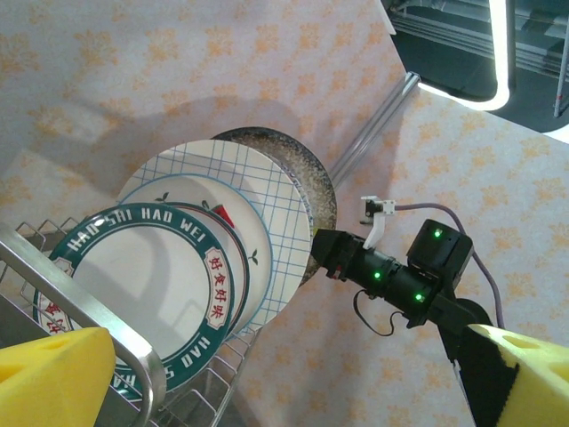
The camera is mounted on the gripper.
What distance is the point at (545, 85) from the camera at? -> Somewhere near 2.721m.
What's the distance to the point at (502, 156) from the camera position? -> It's roughly 0.748m from the lens.
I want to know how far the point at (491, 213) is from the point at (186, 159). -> ~0.638m
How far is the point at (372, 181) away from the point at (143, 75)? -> It's about 0.601m.
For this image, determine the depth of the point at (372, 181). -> The depth is 0.909m.
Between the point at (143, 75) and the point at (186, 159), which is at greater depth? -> The point at (143, 75) is farther.
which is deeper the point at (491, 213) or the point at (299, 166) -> The point at (491, 213) is the more distant one.
